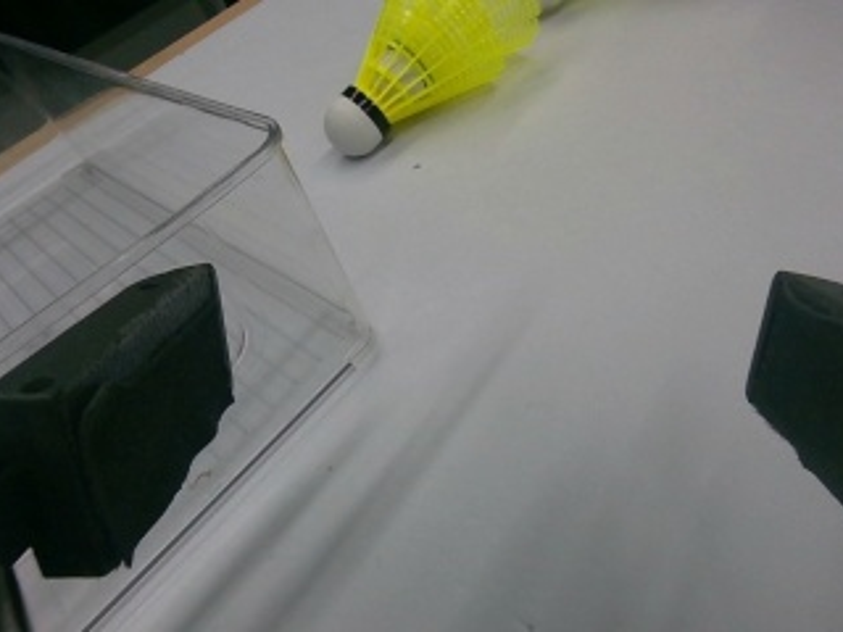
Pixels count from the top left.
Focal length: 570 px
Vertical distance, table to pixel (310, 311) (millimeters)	28
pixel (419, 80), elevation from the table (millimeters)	25
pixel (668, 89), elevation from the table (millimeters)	0
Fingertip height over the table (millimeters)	53
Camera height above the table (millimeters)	139
